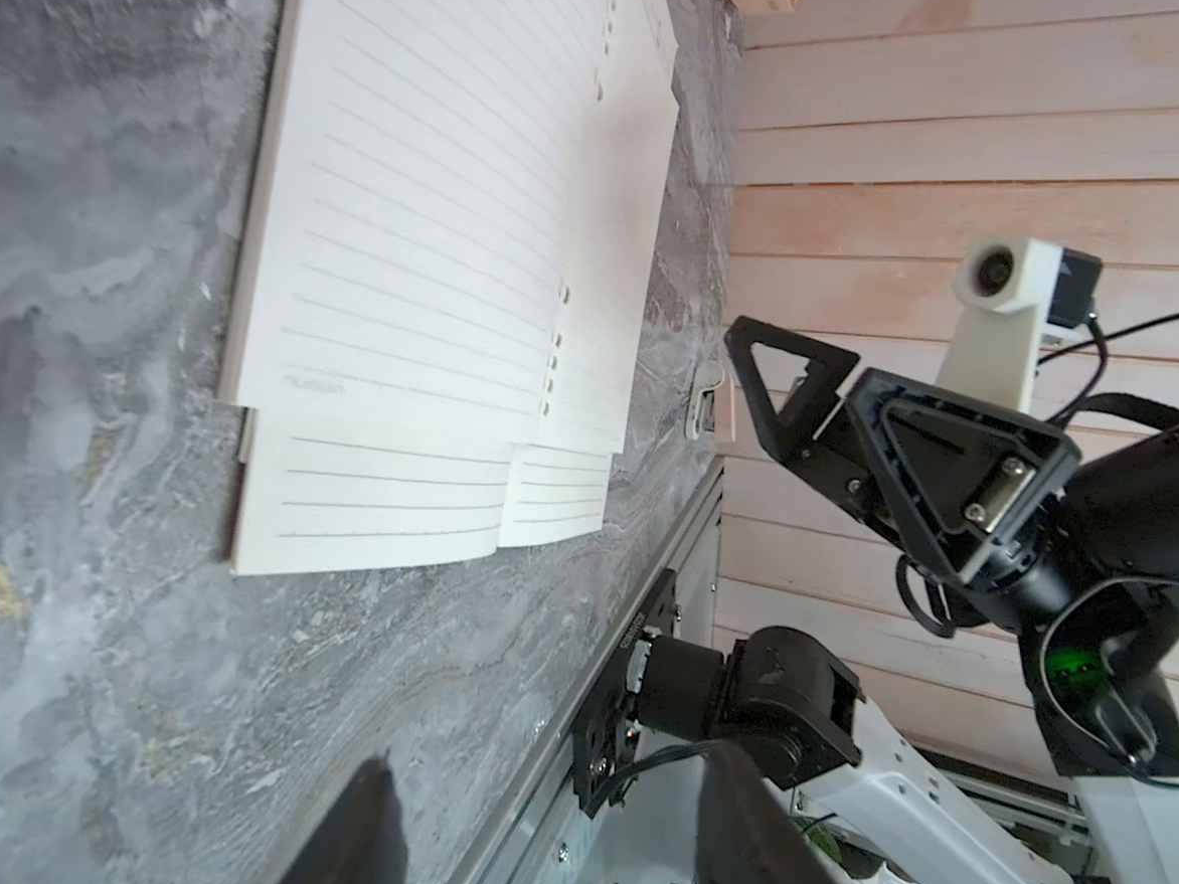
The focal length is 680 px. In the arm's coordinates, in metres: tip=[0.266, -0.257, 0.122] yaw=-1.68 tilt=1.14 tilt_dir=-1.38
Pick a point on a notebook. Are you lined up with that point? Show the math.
Notebook: pixel (472, 107)
Spot straight below the gripper: (88, 611)
Offset right in the picture: about 0.135 m
Offset up in the picture: about 0.114 m
Picture right, in the arm's axes = (cos(yaw), sin(yaw)) = (cos(-1.68), sin(-1.68)) = (-0.109, -0.994)
Picture up, in the arm's axes = (-sin(yaw), cos(yaw)) = (0.994, -0.109)
Move = offset right * picture right + offset up * picture up = 0.135 * (-0.109, -0.994) + 0.114 * (0.994, -0.109) = (0.099, -0.147) m
New position = tip + move = (0.266, -0.257) + (0.099, -0.147) = (0.365, -0.404) m
Distance to move = sqrt(0.099^2 + (-0.147)^2) = 0.177 m
Lined up (within 0.02 m)? 0.177 >= 0.02, so no
